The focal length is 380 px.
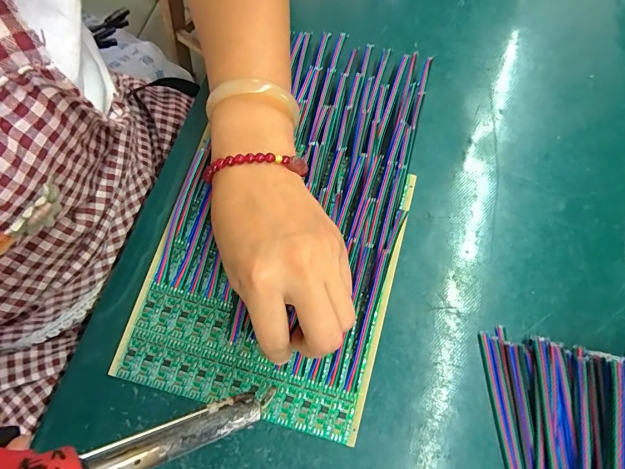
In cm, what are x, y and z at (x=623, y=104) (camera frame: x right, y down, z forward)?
(25.9, -10.8, 31.4)

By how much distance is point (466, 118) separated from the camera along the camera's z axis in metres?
0.303

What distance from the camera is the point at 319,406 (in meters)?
0.248

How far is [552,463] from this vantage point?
0.764 ft

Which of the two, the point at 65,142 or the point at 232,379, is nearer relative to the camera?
the point at 65,142

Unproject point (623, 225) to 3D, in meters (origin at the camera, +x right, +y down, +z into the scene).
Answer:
(0.237, -0.007, 0.287)

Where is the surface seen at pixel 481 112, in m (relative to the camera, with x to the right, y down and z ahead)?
(0.137, -0.099, 0.305)

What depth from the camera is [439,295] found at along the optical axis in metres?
0.269

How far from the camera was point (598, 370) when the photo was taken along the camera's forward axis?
0.234m

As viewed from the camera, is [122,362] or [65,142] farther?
[122,362]

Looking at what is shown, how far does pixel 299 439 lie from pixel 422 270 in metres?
0.141

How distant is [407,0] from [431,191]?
178 millimetres

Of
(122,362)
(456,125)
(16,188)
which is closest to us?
(16,188)

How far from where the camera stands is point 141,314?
0.255m

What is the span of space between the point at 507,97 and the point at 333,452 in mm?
300

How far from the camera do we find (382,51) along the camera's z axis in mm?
307

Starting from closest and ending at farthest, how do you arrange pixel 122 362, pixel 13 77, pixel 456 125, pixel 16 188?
1. pixel 13 77
2. pixel 16 188
3. pixel 122 362
4. pixel 456 125

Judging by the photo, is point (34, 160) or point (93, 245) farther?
point (93, 245)

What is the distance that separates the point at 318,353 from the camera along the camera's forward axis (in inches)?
8.03

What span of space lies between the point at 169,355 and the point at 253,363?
5.5 cm

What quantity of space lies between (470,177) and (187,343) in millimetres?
239

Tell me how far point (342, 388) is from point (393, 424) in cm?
4.0

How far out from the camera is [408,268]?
27.3 centimetres
